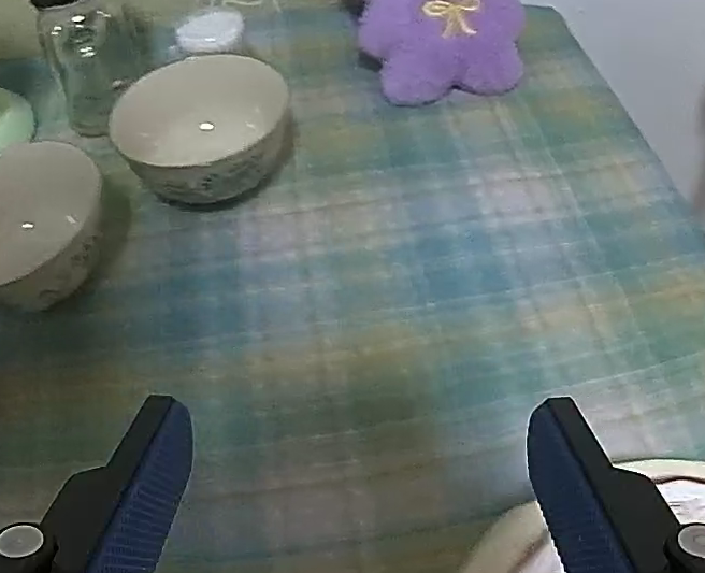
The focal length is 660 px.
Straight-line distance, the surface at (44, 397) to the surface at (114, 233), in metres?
0.132 m
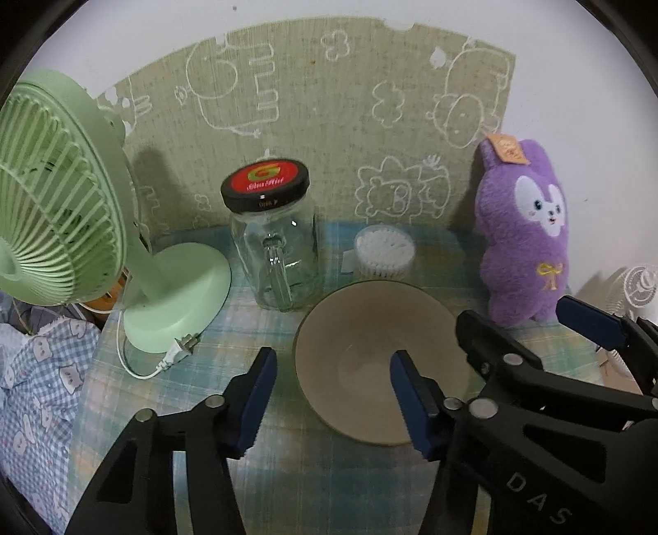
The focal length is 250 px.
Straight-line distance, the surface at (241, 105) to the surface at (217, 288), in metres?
0.213 m
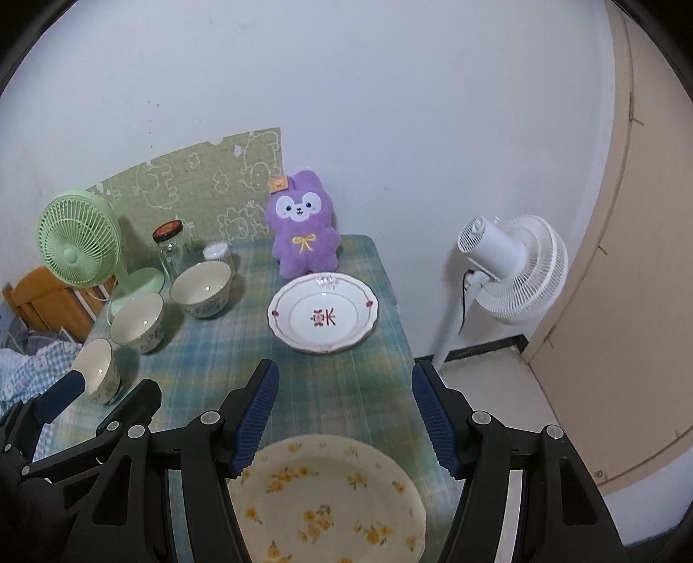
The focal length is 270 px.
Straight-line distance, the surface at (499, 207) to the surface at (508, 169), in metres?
0.118 m
